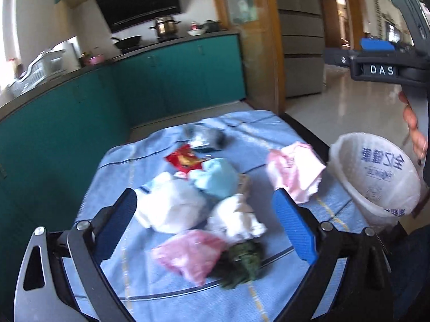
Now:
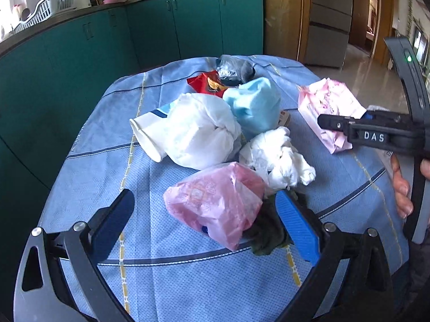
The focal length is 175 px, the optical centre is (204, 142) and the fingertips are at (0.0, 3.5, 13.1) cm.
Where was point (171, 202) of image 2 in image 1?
[155, 257]
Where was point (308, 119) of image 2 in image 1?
[269, 175]
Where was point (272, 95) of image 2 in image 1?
[222, 175]
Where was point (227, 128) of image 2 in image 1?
[191, 204]
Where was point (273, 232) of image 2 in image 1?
[235, 273]
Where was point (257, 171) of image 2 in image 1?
[215, 232]
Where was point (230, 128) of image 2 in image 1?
[193, 203]
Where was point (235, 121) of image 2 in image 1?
[197, 197]
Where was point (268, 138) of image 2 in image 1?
[223, 206]
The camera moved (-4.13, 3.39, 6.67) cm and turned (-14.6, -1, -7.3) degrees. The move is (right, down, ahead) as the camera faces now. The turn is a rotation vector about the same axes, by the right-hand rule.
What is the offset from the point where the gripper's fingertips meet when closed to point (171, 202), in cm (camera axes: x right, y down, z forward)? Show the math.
Match in image 1: (155, 257)
Lens distortion: too large to triangulate
Depth ≈ 12.7 cm
Right of the camera ≈ -2.5 cm
Down from the camera ≈ 4.6 cm
Offset = (right, down, depth) - fingertips = (-2.5, 4.6, 12.7) - (0.0, 3.5, 13.1) = (-2.5, 1.1, -0.4) cm
Between the fingers? maybe
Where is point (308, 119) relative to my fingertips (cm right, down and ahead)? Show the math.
Match in image 1: (269, 175)
Lens distortion: too large to triangulate
Depth ≈ 23.7 cm
Right of the camera ≈ 16.2 cm
Down from the camera ≈ -3.6 cm
Offset = (right, down, depth) - fingertips = (16.2, -3.6, 23.7) - (0.0, 3.5, 13.1) = (16.2, -7.1, 10.6) cm
Between the fingers? no
